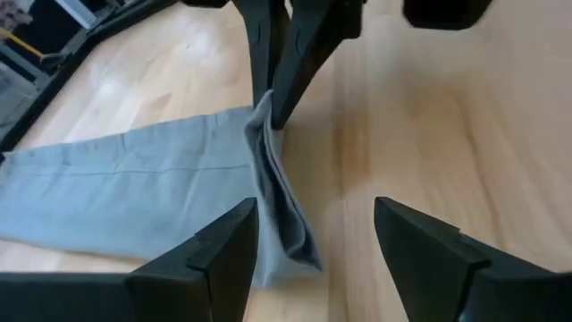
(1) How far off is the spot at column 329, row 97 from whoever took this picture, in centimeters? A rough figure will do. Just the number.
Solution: 21
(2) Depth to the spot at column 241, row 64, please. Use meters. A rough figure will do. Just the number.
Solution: 0.29
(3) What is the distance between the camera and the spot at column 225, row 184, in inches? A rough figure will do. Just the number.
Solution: 8
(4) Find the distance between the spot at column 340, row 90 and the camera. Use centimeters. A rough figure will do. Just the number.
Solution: 21
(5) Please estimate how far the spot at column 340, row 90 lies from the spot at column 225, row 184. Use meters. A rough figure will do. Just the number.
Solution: 0.10
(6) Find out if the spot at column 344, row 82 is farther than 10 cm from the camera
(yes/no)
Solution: yes
